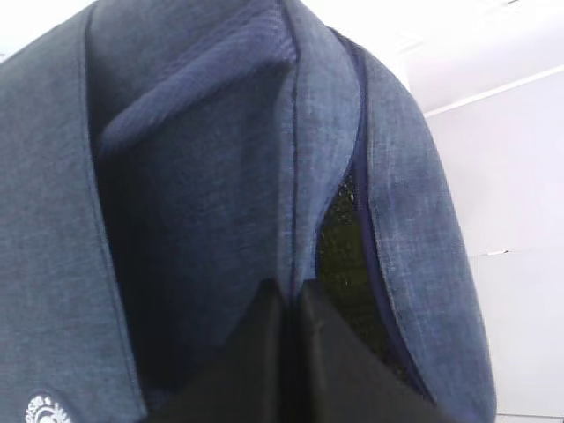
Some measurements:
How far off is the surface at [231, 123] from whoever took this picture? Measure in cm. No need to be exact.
The picture puts the surface at [231, 123] at a depth of 11 centimeters.
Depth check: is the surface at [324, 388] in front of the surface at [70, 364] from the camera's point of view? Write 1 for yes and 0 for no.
1
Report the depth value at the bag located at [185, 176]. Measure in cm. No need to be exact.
The bag located at [185, 176] lies at roughly 12 centimeters from the camera.
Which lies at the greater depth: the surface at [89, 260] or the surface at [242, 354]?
Seen from the camera, of the surface at [89, 260] and the surface at [242, 354] the further one is the surface at [89, 260].
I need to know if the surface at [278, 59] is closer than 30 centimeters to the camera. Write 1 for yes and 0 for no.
1
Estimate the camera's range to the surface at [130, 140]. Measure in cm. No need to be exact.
The picture puts the surface at [130, 140] at a depth of 12 centimeters.
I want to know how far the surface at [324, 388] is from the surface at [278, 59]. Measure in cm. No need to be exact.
Straight-line distance, the surface at [324, 388] to the surface at [278, 59]: 7 centimeters.
